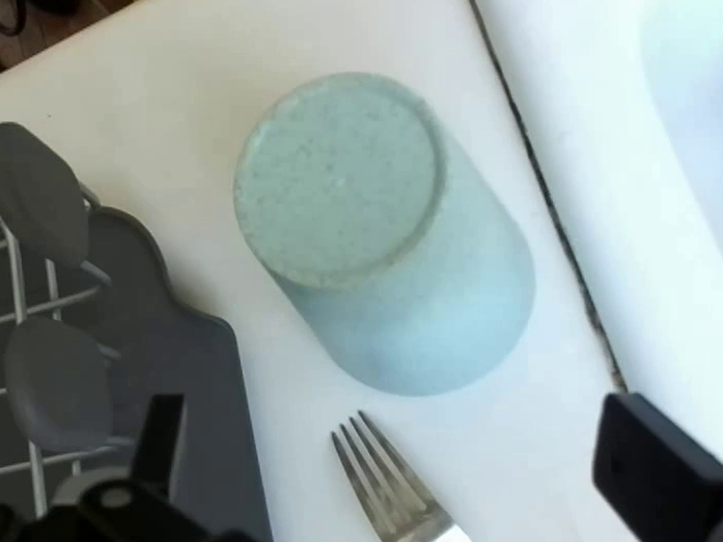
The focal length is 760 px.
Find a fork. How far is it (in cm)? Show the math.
Position in the image: (407, 510)
Edge pixels: (373, 530), (426, 486)
Apparent size = √((426 − 373)² + (530 − 486)²) = 69 px
Actual size ≈ 2.7 cm
Depth = focal length × actual size / apparent size = 760 × 2.7 / 69 = 29.7 cm
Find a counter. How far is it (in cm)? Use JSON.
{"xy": [173, 111], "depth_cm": 35.4}
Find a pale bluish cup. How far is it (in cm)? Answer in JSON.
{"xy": [350, 183], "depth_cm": 17.1}
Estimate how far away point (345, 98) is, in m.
0.172
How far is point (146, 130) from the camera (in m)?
0.358
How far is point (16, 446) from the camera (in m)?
0.305
